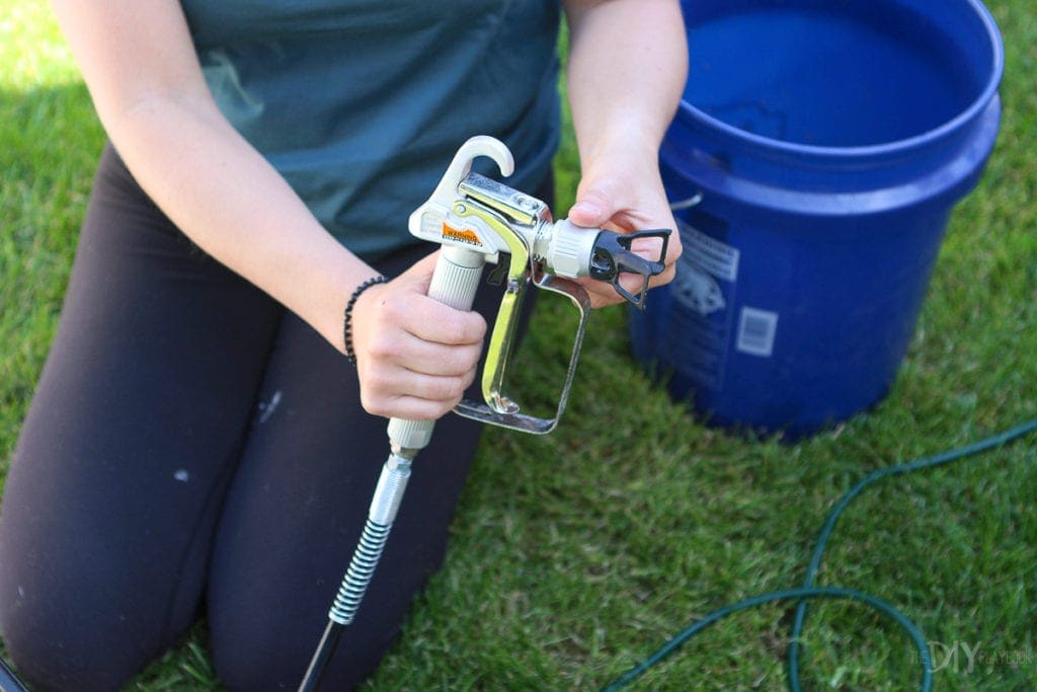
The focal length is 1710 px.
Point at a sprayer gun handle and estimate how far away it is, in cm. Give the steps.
Location: (459, 298)
Opposite edges: (406, 447), (465, 250)
Span in the image = √((465 - 406)² + (447 - 250)²) = 206 px
Real span ≈ 11.4 cm
Distance = focal length · real span / span in the image = 1710 · 11.4 / 206 = 94.6 cm
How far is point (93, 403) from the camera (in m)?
1.172
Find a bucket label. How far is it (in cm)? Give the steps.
Location: (703, 303)
Opposite edges: (699, 386), (705, 216)
Span in the image = √((705 - 699)² + (386 - 216)²) = 170 px
Real span ≈ 13.1 cm
Distance = focal length · real span / span in the image = 1710 · 13.1 / 170 = 131.8 cm
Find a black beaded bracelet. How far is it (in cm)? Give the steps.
Location: (349, 315)
Opposite edges: (346, 358), (373, 276)
Span in the image = √((373 - 346)² + (358 - 276)²) = 86 px
Real span ≈ 5.2 cm
Distance = focal length · real span / span in the image = 1710 · 5.2 / 86 = 103.4 cm
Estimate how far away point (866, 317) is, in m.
1.294
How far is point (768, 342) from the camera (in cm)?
130.7
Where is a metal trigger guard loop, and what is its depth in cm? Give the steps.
Location: (508, 326)
Opposite edges: (502, 206), (523, 432)
Span in the image = √((523 - 502)² + (432 - 206)²) = 227 px
Real span ≈ 12.6 cm
Distance = focal length · real span / span in the image = 1710 · 12.6 / 227 = 94.9 cm
